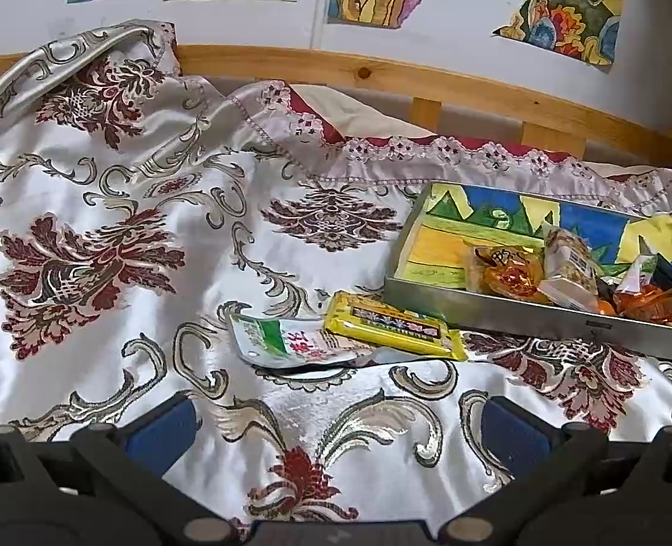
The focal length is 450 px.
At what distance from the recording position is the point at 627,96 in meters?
0.659

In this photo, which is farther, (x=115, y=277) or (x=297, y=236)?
(x=297, y=236)

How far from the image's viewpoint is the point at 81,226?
1.164ft

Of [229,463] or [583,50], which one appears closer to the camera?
[229,463]

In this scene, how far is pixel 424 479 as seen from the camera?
0.210m

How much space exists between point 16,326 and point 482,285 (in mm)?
359

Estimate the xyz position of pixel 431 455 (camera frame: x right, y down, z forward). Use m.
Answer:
(0.051, 0.097, 0.220)

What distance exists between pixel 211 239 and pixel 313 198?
221mm

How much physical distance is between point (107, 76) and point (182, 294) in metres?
0.370

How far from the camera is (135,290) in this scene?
269mm

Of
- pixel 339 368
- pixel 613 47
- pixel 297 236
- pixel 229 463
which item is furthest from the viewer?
pixel 613 47

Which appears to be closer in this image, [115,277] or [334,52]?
[115,277]

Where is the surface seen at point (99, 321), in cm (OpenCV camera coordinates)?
(-14.5, 2.8, 24.6)

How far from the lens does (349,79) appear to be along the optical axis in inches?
26.19

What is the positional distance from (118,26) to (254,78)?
0.241 meters

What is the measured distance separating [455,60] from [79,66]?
22.94 inches

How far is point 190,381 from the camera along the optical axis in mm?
241

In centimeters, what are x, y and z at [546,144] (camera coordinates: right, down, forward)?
(34.9, -21.7, 66.4)

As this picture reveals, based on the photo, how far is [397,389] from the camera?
247mm

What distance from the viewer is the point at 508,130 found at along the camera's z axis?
66.7 cm

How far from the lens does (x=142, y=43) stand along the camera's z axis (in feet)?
1.745

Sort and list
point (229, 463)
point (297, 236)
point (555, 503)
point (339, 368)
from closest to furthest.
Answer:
point (555, 503) < point (229, 463) < point (339, 368) < point (297, 236)

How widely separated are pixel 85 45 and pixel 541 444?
612mm
